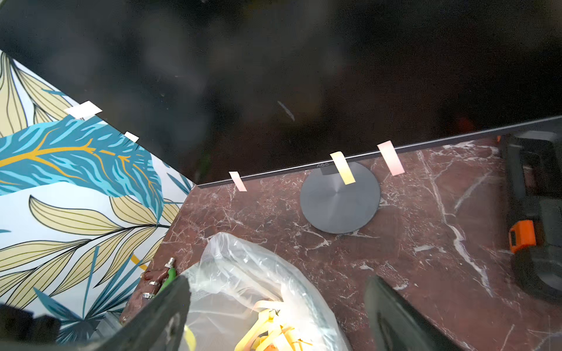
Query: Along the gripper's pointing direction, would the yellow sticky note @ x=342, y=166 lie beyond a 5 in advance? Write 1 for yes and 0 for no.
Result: 1
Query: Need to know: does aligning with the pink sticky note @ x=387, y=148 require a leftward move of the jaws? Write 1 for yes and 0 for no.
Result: 0
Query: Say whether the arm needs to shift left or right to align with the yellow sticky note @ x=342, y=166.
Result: right
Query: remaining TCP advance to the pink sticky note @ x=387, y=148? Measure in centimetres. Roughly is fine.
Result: 24
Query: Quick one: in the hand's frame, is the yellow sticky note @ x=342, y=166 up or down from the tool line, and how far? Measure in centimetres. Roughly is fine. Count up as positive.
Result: -6
